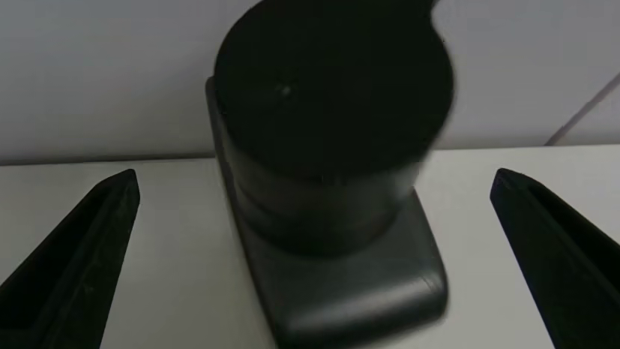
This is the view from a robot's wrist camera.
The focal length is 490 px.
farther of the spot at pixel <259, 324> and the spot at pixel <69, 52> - the spot at pixel <259, 324>
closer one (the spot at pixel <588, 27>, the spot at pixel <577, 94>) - the spot at pixel <588, 27>
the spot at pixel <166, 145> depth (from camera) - 21.1 centimeters
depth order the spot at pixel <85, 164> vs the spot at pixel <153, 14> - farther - the spot at pixel <85, 164>
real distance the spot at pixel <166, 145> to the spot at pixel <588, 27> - 17.0 centimeters
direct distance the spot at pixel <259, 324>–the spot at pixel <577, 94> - 16.1 centimeters
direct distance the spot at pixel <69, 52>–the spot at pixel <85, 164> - 6.4 centimeters
